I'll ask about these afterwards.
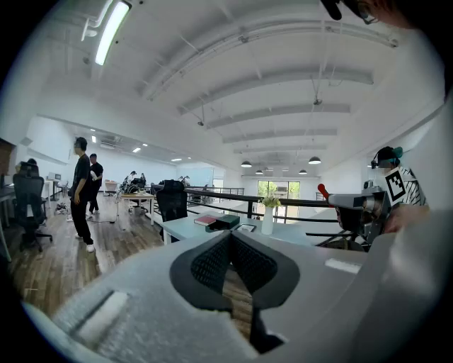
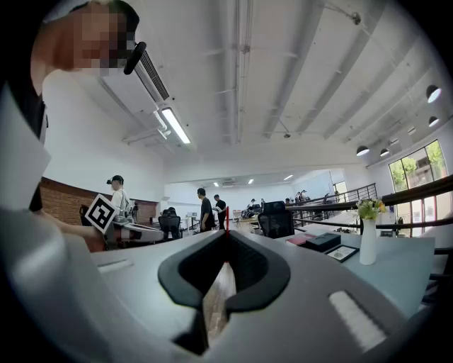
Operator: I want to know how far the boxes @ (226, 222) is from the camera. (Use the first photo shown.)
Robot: 0.91 metres
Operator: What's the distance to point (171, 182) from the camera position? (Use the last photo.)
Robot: 3.67 metres
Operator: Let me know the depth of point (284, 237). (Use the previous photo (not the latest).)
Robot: 0.74 metres
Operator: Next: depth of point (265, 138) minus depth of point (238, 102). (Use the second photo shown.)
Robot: 1.72 metres
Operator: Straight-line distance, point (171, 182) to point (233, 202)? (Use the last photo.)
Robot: 3.12 metres
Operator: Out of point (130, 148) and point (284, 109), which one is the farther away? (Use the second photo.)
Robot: point (284, 109)
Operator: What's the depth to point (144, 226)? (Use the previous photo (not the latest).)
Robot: 2.11 metres
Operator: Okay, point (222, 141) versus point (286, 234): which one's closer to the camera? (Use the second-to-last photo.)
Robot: point (286, 234)
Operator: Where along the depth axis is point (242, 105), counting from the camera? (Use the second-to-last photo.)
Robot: 3.12 metres
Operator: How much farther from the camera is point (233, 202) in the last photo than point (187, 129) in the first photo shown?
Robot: 1.63 metres
